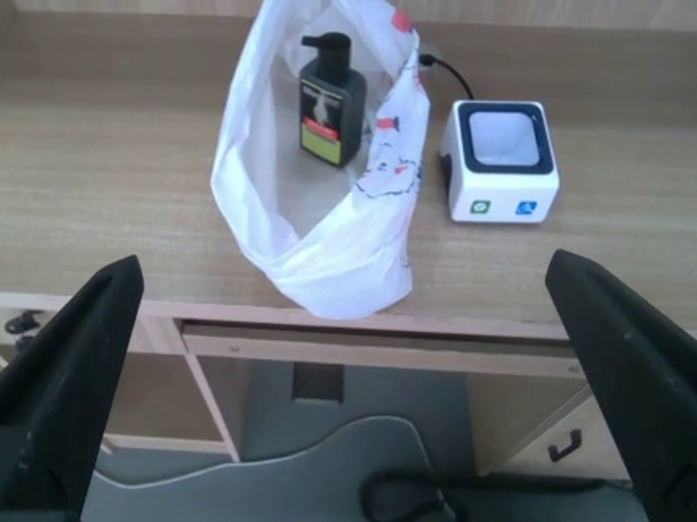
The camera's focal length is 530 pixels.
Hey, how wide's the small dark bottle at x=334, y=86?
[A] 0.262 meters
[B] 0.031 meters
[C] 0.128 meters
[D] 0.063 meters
D
